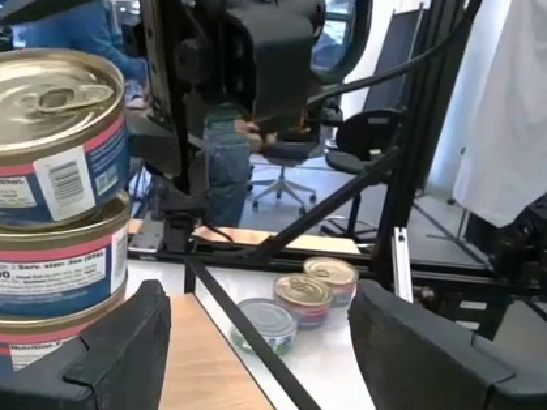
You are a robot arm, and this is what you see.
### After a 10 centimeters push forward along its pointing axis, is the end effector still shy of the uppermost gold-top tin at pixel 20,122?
No.

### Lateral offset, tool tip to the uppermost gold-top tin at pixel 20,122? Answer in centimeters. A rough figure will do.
left by 9

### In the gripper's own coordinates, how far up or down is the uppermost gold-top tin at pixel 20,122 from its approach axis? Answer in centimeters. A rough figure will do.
up by 4

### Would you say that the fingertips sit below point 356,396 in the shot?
No.

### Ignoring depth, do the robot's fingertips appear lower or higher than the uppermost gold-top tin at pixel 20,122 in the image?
Lower.

